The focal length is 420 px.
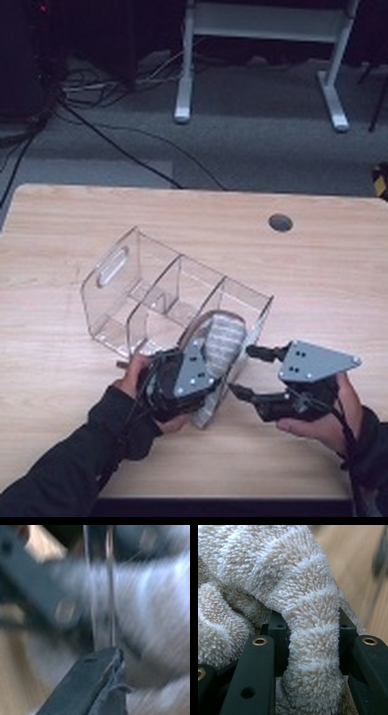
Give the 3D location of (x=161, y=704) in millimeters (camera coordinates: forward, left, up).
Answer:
(136, -22, -28)

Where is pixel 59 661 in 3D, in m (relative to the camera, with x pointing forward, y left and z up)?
(0.142, 0.011, -0.014)

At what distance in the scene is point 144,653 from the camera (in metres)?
0.13

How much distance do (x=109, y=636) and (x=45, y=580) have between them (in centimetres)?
2.5

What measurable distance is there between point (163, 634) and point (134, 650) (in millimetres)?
12

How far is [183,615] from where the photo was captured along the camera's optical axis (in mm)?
120

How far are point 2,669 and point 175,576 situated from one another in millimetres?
137

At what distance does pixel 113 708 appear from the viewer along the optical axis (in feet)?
0.27

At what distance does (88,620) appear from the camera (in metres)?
0.13

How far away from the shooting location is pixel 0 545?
0.419 feet

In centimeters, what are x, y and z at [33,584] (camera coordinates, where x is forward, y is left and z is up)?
(12.7, 1.6, 1.0)

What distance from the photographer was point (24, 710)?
213mm

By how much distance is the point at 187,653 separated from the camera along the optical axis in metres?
0.12

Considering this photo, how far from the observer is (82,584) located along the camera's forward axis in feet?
0.45

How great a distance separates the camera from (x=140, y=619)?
12.8cm
